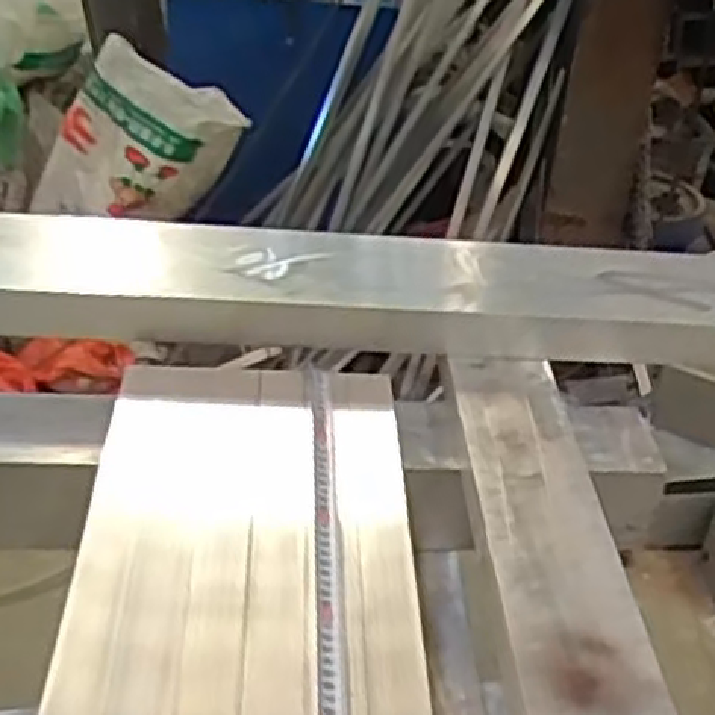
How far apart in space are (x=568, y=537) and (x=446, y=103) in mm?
1445

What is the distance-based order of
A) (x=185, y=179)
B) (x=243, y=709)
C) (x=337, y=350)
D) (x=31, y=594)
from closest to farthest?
(x=243, y=709) → (x=337, y=350) → (x=31, y=594) → (x=185, y=179)

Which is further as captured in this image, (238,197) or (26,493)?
(238,197)

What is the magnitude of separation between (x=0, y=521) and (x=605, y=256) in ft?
2.05

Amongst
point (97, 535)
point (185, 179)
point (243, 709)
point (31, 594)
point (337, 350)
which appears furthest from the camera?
point (185, 179)

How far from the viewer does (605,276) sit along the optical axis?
105.2cm

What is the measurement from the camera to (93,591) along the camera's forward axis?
739 millimetres

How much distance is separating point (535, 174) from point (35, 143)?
1.01 meters

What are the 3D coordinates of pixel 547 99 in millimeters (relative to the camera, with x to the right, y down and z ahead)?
(374, -508, 2029)

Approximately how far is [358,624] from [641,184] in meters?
1.55

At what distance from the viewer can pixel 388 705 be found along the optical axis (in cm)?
68.9

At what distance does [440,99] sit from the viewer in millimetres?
2091

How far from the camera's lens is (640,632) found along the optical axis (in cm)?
73.6

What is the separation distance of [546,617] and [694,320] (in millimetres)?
404

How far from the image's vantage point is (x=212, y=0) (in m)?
2.01

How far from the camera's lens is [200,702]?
27.52 inches

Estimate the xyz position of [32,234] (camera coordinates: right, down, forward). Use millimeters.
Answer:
(-311, -119, 1030)

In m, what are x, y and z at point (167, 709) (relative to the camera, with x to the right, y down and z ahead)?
(-0.117, 0.217, 0.677)

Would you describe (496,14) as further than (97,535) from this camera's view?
Yes

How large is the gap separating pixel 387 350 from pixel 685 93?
2106 mm

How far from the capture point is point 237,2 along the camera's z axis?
1997mm

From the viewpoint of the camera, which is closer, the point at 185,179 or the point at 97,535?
the point at 97,535

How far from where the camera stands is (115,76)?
5.965 feet
